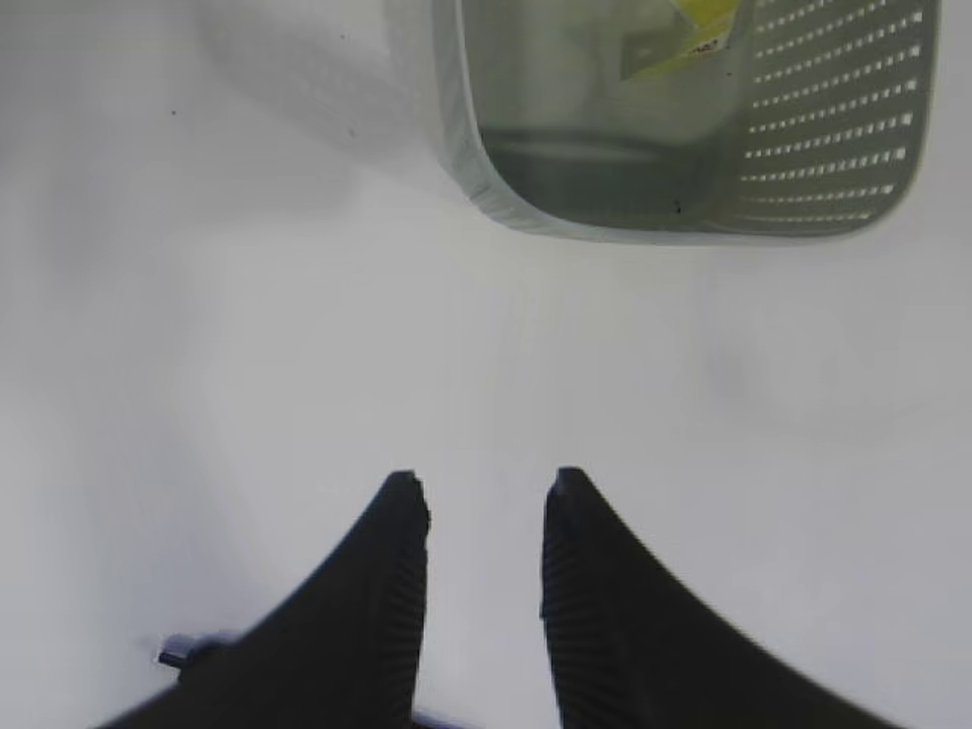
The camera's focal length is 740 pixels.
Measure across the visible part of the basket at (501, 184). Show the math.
Physical size: about 17.3 cm
Edge pixels: (429, 122), (927, 122)
Size in the image = 927 - 429 = 498 px
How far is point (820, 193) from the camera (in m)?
0.271
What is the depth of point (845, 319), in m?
0.338
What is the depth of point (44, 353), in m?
0.266
